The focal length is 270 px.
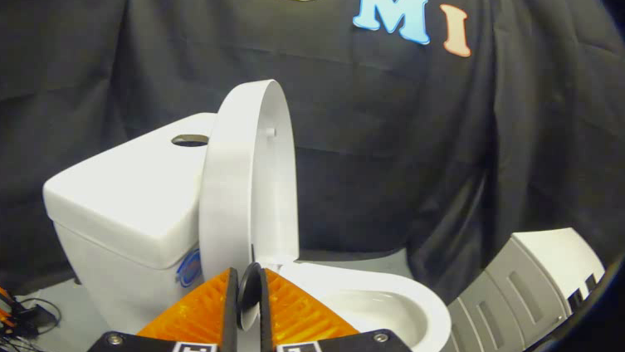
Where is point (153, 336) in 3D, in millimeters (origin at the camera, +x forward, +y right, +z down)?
(73, -55, 73)

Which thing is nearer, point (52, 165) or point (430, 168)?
point (52, 165)

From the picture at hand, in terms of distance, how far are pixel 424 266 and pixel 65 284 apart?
155.9cm

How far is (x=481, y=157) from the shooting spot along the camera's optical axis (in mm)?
1116

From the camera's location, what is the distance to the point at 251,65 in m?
0.890

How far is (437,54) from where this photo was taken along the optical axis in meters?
1.025

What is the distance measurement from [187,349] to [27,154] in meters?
0.885

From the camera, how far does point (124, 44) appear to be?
0.706 meters

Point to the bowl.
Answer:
[379, 310]

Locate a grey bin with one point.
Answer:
[533,302]

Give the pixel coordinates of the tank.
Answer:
(126, 207)

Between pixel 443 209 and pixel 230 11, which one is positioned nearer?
pixel 230 11

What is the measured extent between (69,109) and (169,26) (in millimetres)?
507

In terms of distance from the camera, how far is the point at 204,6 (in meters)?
0.764

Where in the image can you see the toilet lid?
(247, 173)

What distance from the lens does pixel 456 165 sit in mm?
1206

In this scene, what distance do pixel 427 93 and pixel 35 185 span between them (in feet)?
5.024

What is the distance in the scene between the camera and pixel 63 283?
0.567m

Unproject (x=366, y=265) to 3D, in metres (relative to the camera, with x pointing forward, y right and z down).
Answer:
(1.189, 0.265, 0.469)

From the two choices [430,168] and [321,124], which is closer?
[321,124]

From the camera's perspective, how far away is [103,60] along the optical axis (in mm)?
653
